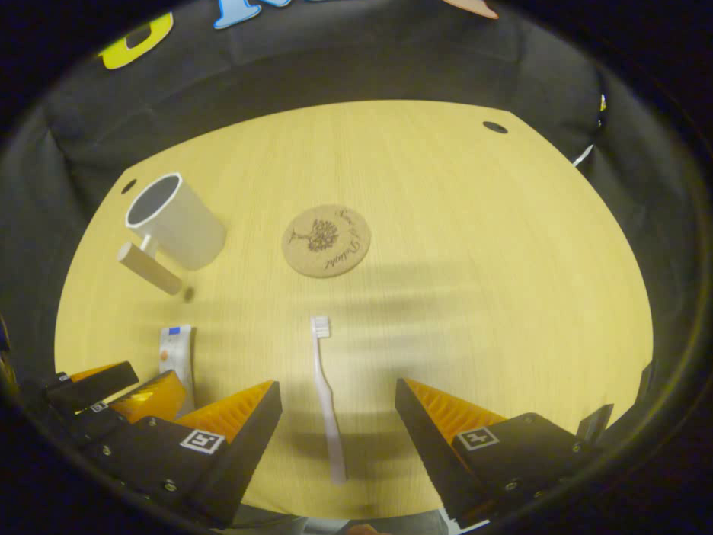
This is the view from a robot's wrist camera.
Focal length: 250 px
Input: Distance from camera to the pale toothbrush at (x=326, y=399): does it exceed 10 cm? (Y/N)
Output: Y
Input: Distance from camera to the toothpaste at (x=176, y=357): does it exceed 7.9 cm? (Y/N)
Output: Y
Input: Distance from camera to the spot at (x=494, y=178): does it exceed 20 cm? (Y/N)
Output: Y
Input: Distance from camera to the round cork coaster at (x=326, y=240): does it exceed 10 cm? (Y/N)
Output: Y
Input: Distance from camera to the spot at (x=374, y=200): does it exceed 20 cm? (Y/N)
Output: Y
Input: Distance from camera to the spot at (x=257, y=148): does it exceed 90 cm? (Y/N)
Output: N
